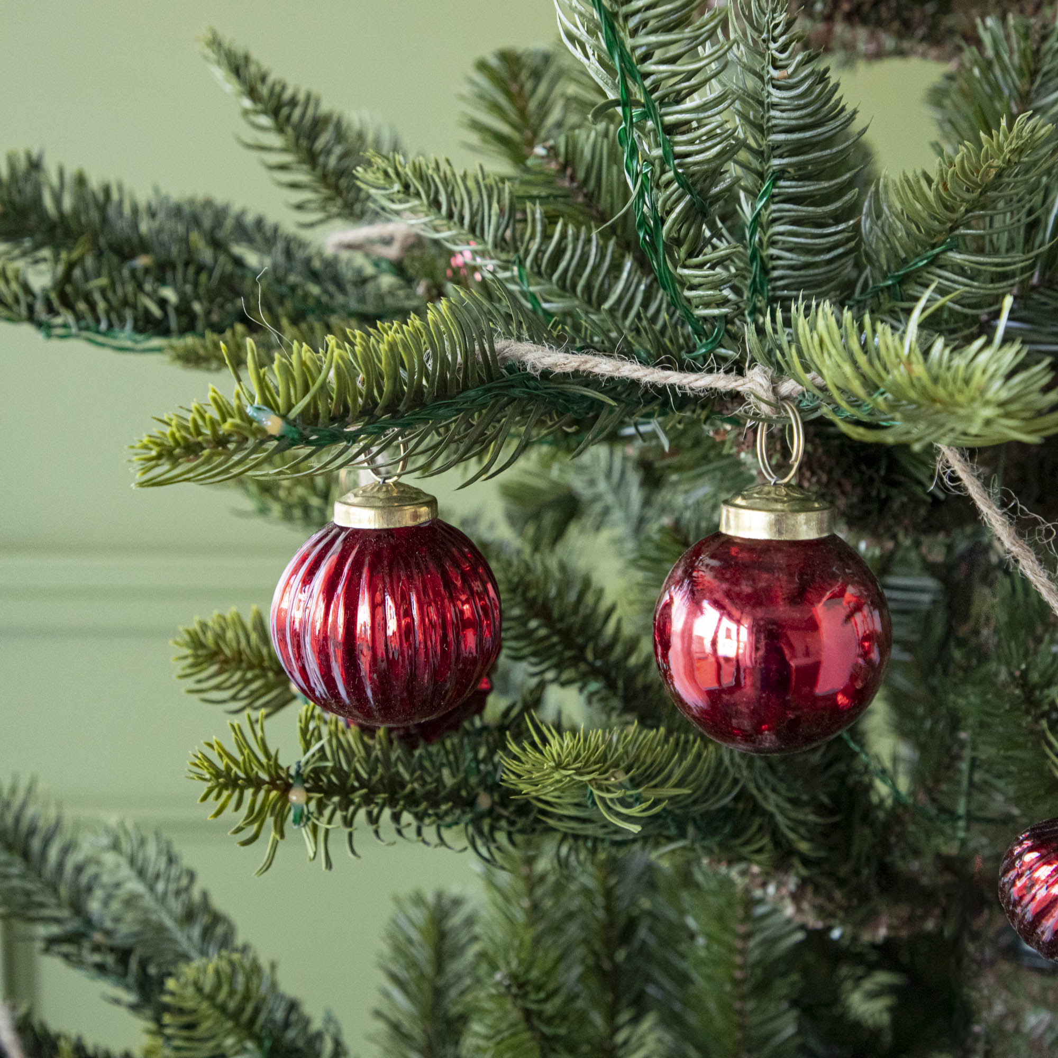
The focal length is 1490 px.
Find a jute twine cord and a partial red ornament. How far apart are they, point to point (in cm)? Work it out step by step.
Jute twine cord: pixel (654, 374), depth ~ 28.5 cm
Partial red ornament: pixel (772, 626), depth ~ 28.2 cm
Offset in the image plane ~ 5.3 cm
Depth offset = 28.5 - 28.2 = 0.3 cm
Total distance = sqrt(offset in the image plane**2 + depth offset**2) = sqrt(5.3**2 + 0.3**2) = 5.3 cm
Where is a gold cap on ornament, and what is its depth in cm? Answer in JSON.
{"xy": [776, 514], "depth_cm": 28.9}
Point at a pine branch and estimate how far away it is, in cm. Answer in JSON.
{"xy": [387, 405], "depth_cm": 26.8}
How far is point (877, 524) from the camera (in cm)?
38.3
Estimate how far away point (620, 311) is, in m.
0.339
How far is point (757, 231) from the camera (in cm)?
29.4
